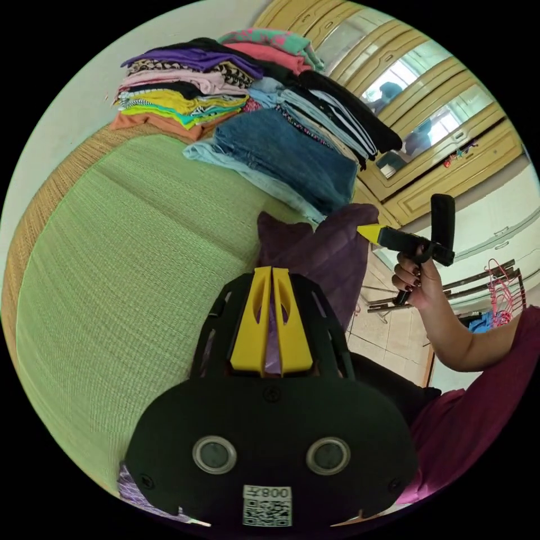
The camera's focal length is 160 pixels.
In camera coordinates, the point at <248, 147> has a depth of 39.4 cm.
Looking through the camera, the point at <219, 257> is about 41.0 cm away.
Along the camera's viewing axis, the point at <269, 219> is 47.4 cm out.
